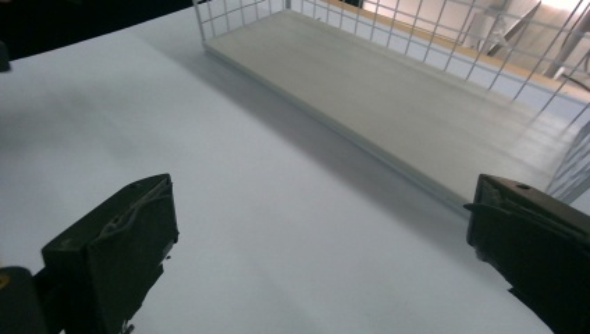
Operator: From the camera, how far is the spot at pixel [202, 309]?
[1] 19 cm
[2] 34 cm
Robot: [1]
Operator: distance from the spot at pixel [210, 249] to the spot at pixel [458, 82]?
[1] 49 cm
[2] 80 cm
[3] 30 cm
[4] 18 cm
Robot: [3]
Operator: Estimate how far from the lens the spot at pixel [458, 82] is.
[1] 17 cm
[2] 10 cm
[3] 32 cm
[4] 5 cm
Robot: [3]
Operator: Distance of the spot at pixel [443, 299] relative to the spot at pixel [116, 141]?
[1] 18 cm
[2] 31 cm
[3] 10 cm
[4] 53 cm
Robot: [2]
Operator: Measure the spot at pixel [246, 28] to the spot at pixel [202, 309], straight line.
[1] 35 cm
[2] 67 cm
Robot: [1]
Operator: I'd like the distance from the camera to the spot at pixel [248, 34].
[1] 40 cm
[2] 152 cm
[3] 20 cm
[4] 78 cm
Robot: [1]
Operator: Please report the distance between the lens and the spot at pixel [210, 249].
[1] 5 cm
[2] 22 cm
[3] 10 cm
[4] 47 cm
Robot: [2]
